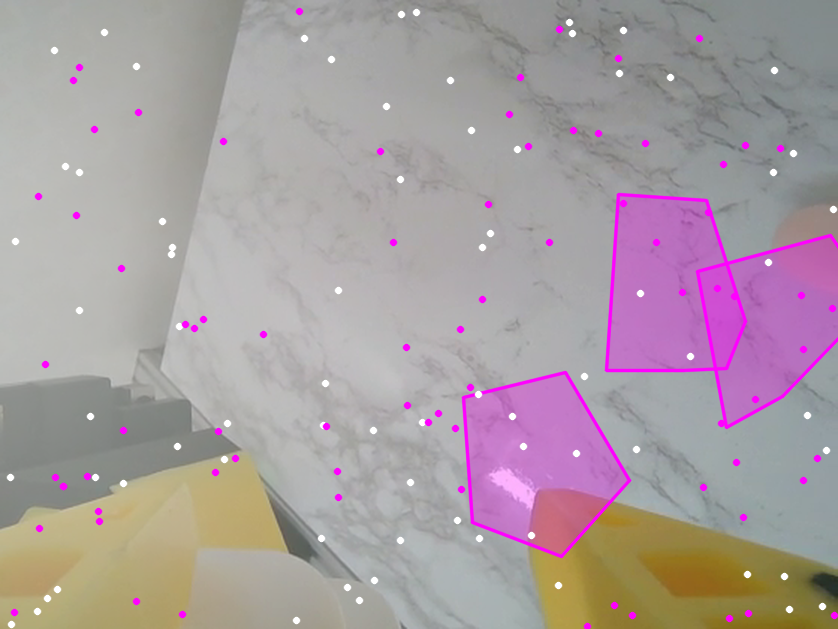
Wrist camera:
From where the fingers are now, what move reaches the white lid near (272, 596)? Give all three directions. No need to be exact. left by 13 mm, down by 9 mm and back by 9 mm
